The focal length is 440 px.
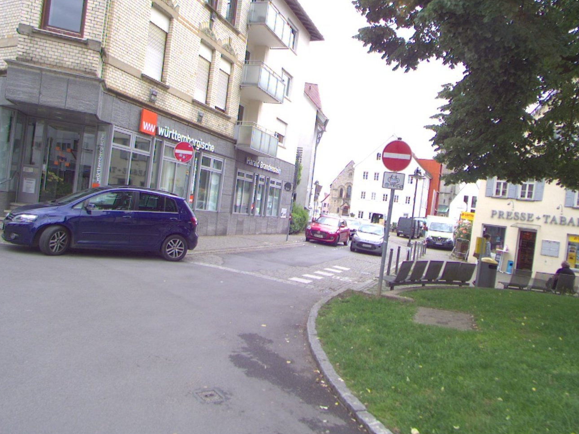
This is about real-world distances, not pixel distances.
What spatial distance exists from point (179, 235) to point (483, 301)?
6.93 m

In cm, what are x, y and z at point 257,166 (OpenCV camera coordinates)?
(-153, -235, 2144)

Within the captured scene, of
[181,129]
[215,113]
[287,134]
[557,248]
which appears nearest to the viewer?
[181,129]

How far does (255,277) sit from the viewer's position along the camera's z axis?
32.6 ft

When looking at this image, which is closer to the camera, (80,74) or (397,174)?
(397,174)

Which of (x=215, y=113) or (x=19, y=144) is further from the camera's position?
(x=215, y=113)

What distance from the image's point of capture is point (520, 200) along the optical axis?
2277cm

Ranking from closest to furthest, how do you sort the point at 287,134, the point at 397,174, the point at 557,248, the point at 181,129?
1. the point at 397,174
2. the point at 181,129
3. the point at 557,248
4. the point at 287,134

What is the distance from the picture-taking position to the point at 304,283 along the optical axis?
10333 mm

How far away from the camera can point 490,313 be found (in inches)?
289

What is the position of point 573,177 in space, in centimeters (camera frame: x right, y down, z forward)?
(766, -102, 1179)

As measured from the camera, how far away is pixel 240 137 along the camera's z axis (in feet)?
61.4

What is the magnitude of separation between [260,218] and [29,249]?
13.6 m

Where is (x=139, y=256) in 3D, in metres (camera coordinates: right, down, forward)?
(-3.61, 0.92, 10.68)

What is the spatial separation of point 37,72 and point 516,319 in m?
11.3

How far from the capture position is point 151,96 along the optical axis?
541 inches

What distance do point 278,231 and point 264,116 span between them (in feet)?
21.2

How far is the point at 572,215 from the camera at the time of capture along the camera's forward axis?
69.1ft

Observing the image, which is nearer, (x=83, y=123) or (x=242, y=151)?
(x=83, y=123)

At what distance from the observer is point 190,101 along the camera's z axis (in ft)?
51.5

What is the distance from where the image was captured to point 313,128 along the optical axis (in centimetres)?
3282

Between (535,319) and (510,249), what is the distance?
17787mm

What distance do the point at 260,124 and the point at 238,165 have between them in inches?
116
